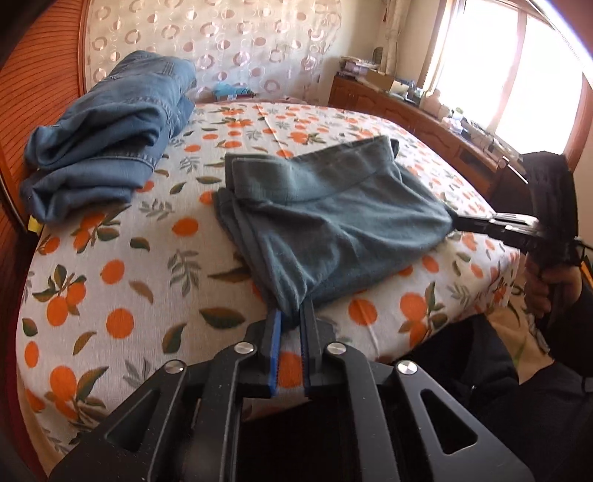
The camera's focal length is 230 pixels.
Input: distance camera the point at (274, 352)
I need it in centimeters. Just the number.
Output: 7.6
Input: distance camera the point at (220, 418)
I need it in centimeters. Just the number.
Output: 4.5
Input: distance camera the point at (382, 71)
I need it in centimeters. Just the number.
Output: 157.2
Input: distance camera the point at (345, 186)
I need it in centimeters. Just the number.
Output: 19.6
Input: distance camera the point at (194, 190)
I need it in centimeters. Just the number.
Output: 19.3
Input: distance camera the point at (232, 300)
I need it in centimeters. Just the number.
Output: 13.4
